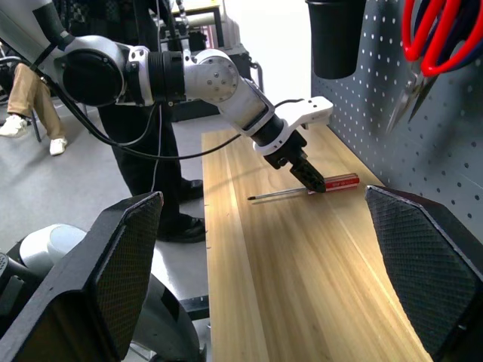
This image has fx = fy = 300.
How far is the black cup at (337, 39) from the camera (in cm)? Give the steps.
Actual size ≈ 6.2 cm
Opposite edges: (312, 39), (359, 39)
Size in pixels = 359 − 312 = 47 px
Distance from the camera = focal length × actual size ÷ size in pixels = 300 × 6.2 ÷ 47 = 39.6 cm
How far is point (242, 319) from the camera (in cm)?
29.7
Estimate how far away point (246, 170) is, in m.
0.54
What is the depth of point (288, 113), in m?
0.41
